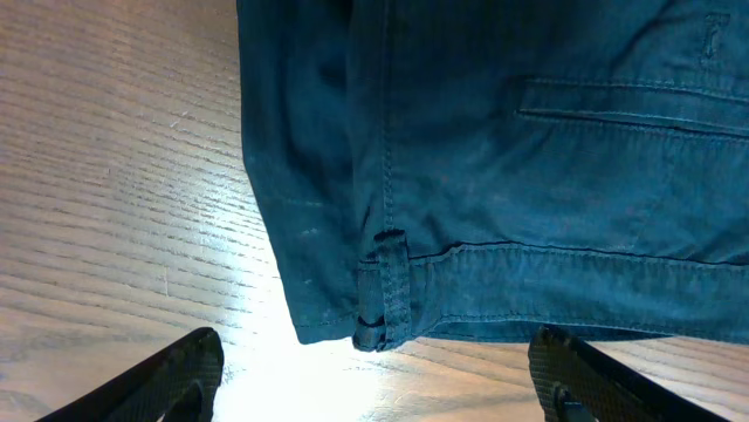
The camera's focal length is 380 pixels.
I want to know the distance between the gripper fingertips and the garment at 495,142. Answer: 0.094 m away.
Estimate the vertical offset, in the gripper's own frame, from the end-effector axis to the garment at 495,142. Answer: Go 0.031 m up.
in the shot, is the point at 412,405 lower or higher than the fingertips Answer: In the shot, the point at 412,405 appears lower than the fingertips.
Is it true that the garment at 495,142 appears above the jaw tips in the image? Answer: Yes.
